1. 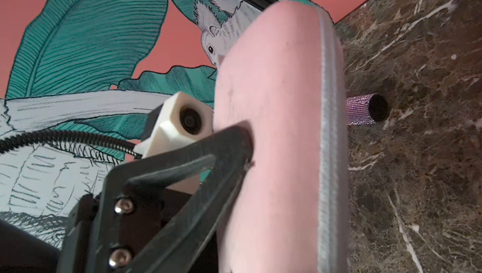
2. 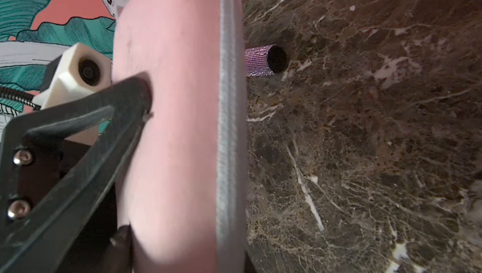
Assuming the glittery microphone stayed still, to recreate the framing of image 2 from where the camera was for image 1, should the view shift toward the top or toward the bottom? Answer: toward the bottom
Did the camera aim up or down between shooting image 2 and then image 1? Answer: up
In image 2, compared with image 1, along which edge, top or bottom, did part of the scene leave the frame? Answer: top
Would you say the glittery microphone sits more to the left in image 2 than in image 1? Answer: yes
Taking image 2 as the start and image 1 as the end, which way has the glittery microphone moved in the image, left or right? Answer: right
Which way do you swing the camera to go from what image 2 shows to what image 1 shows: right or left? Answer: left
